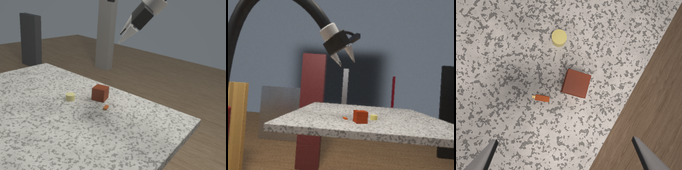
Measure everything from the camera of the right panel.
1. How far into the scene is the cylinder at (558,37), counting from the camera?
The cylinder at (558,37) sits about 34.9 cm away.
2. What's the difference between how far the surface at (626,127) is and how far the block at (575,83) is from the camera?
Around 102.3 cm deeper.
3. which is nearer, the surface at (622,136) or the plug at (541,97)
The plug at (541,97) is the nearer one.
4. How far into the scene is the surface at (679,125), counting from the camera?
Looks like 140.8 cm.
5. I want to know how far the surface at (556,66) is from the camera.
The depth is 36.8 cm.
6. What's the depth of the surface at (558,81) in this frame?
I'd say 36.7 cm.
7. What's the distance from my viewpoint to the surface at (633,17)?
40.0 cm.
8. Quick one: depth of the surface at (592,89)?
The depth is 37.6 cm.
